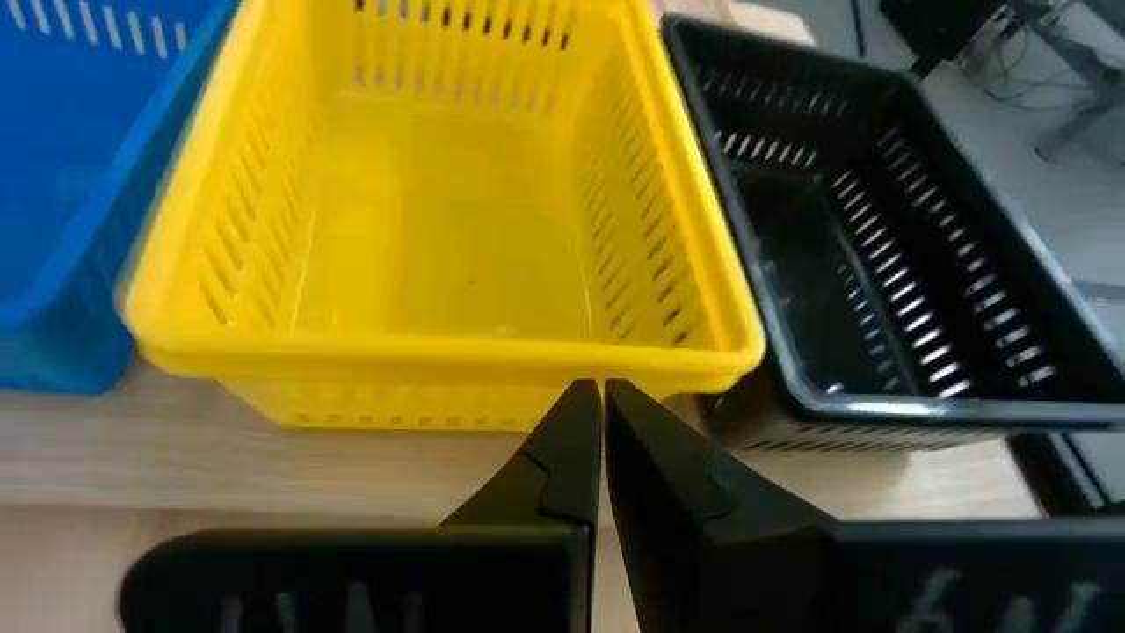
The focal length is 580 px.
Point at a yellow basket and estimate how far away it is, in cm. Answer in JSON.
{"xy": [440, 245], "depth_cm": 18.7}
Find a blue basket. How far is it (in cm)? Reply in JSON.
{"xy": [102, 58], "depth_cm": 19.5}
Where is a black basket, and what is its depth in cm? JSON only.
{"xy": [939, 349], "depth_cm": 19.8}
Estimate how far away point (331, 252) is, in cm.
17.4
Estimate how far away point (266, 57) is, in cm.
14.1
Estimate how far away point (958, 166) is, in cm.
20.3
